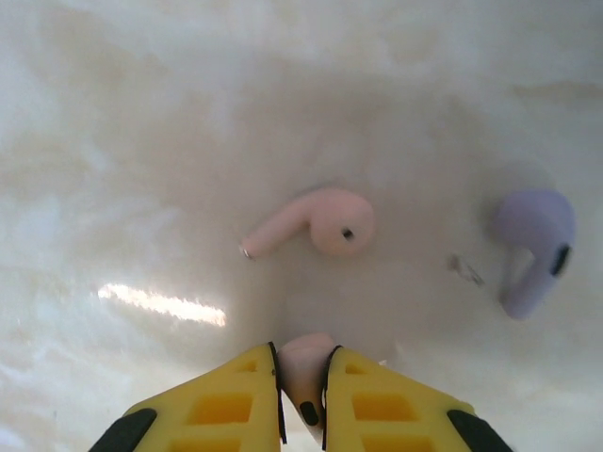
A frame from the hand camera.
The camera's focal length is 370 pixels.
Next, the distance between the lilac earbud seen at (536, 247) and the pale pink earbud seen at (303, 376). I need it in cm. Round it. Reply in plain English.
Measured in 3D, the distance from the lilac earbud seen at (536, 247) to the pale pink earbud seen at (303, 376) is 6 centimeters.
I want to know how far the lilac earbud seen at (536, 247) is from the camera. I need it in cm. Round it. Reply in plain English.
From the lens, the lilac earbud seen at (536, 247) is about 8 centimeters away.
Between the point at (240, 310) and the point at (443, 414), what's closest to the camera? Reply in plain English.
Measured from the camera, the closer of the point at (240, 310) and the point at (443, 414) is the point at (443, 414).
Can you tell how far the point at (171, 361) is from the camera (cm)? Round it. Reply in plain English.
The range from the camera to the point at (171, 361) is 10 centimeters.
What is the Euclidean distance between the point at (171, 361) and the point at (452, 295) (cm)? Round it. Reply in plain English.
The segment joining the point at (171, 361) and the point at (452, 295) has a length of 8 centimeters.
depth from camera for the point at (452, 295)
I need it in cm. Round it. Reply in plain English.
The distance between the lens and the point at (452, 295) is 10 centimeters.
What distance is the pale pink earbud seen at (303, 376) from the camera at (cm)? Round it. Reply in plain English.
Measured from the camera, the pale pink earbud seen at (303, 376) is 8 centimeters away.
